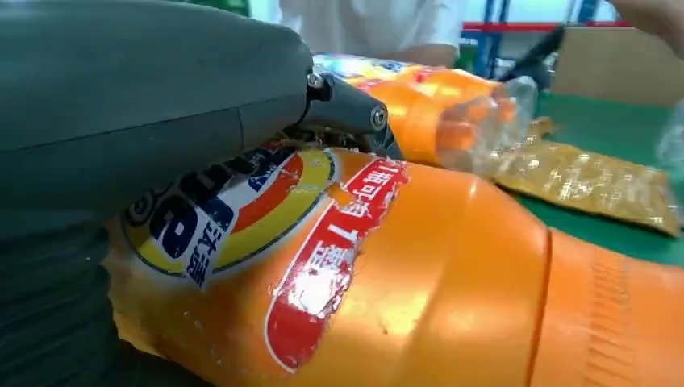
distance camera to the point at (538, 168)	12.6 in.
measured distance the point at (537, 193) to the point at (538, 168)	1.5 in.
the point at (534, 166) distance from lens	12.6 in.
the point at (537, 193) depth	11.6 in.
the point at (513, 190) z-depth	12.0 in.
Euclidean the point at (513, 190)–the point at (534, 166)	1.5 in.
